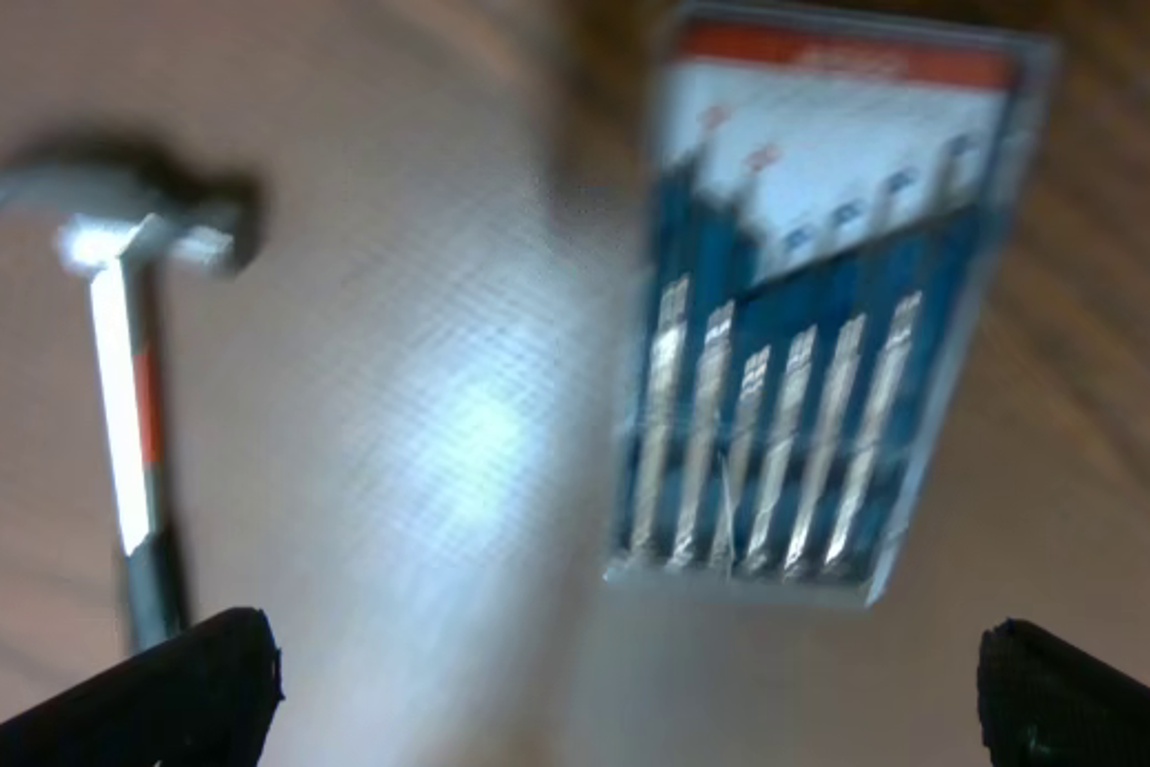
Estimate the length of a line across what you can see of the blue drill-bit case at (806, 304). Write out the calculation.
Physical span ≈ 7.6 cm
Edges: (650, 288), (973, 323)
Apparent span = √((973 - 650)² + (323 - 288)²) = 325 px
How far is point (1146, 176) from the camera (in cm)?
15.1
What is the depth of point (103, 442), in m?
0.194
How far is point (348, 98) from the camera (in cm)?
15.3
